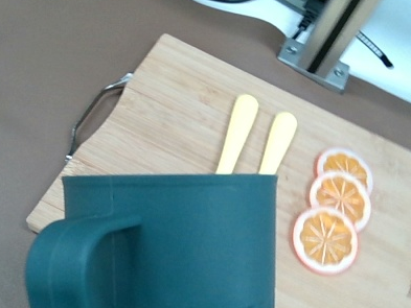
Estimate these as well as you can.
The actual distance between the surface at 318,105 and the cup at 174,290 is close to 37 centimetres.
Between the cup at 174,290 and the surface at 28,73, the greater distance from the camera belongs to the surface at 28,73.
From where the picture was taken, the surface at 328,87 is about 45 centimetres away.
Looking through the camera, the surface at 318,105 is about 44 centimetres away.
